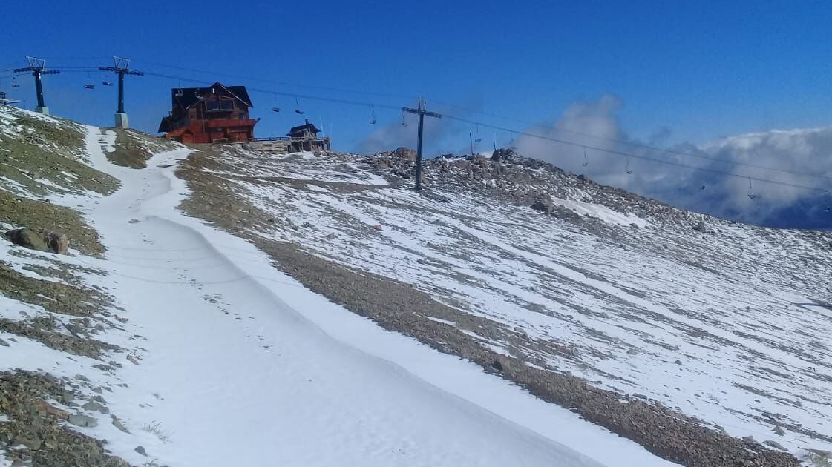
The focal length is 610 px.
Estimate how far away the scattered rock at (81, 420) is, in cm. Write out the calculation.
Edge pixels: (68, 417), (97, 423)
True size ≈ 36.8 cm
Size in pixels = √((97 - 68)² + (423 - 417)²) = 30 px
Distance from the camera = focal length × true size / size in pixels = 610 × 36.8 / 30 = 748.3 cm
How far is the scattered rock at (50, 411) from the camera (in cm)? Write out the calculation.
Edge pixels: (33, 403), (67, 420)
True size ≈ 46.3 cm
Size in pixels = √((67 - 33)² + (420 - 403)²) = 38 px
Distance from the camera = focal length × true size / size in pixels = 610 × 46.3 / 38 = 743.2 cm
